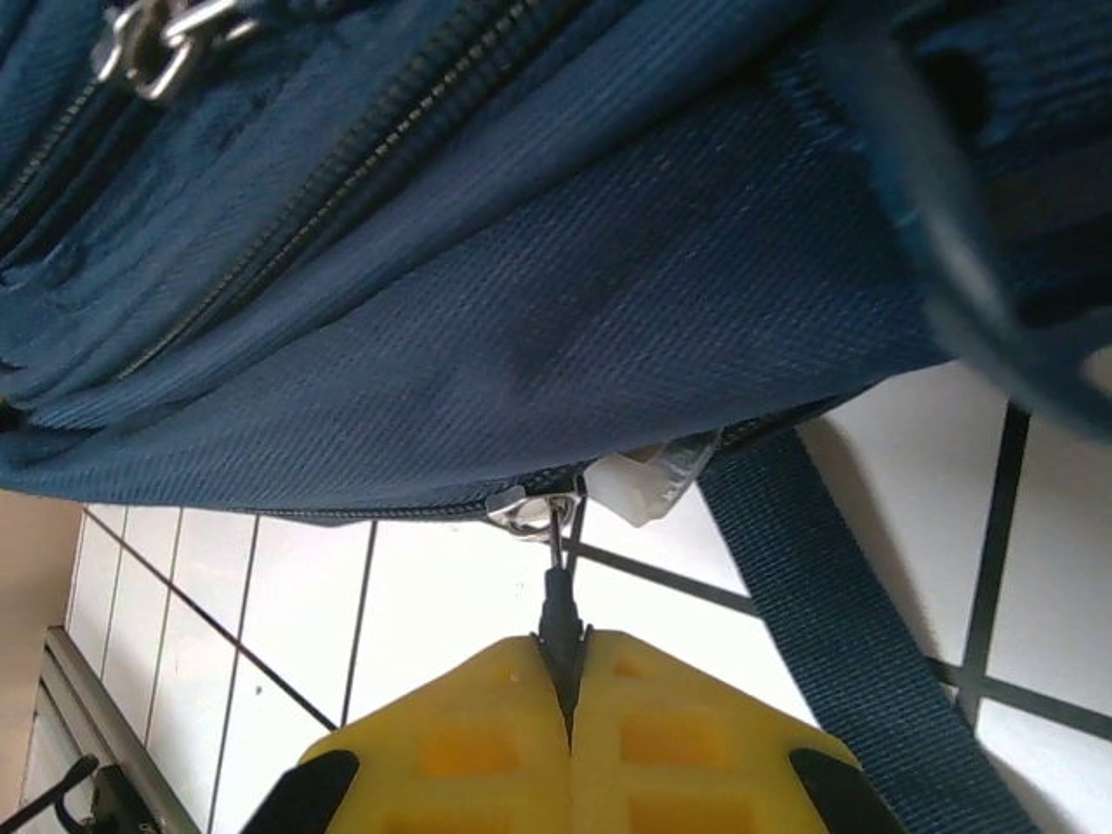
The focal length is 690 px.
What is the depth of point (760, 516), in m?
0.147
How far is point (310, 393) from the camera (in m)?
0.070
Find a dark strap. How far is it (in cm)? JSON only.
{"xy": [834, 591], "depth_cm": 13.7}
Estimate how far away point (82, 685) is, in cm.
49.8
